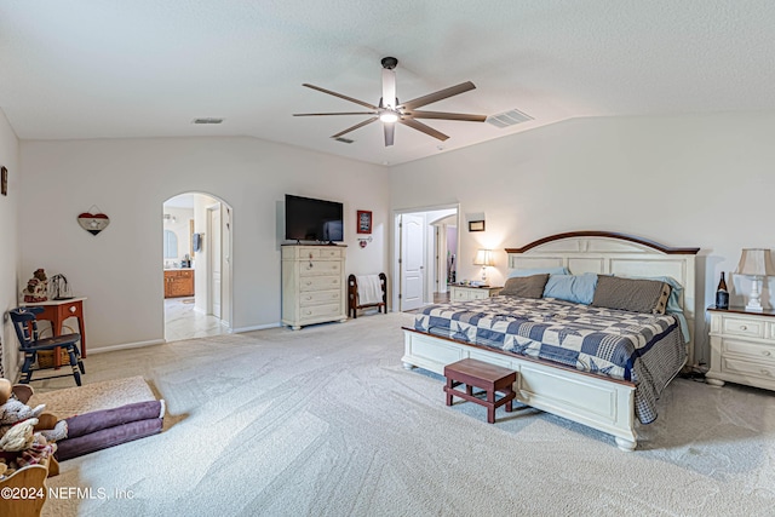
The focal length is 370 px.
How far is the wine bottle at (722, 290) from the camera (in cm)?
365.6
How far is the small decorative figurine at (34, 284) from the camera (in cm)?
393.7
